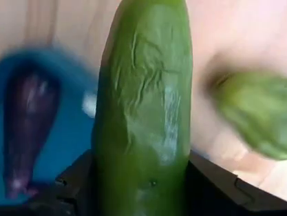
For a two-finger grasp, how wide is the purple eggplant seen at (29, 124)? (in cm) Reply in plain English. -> Maybe 3.8 cm.
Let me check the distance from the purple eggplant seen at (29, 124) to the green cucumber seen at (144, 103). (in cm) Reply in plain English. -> Roughly 13.6 cm.
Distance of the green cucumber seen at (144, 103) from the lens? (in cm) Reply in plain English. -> Looks like 8.1 cm.
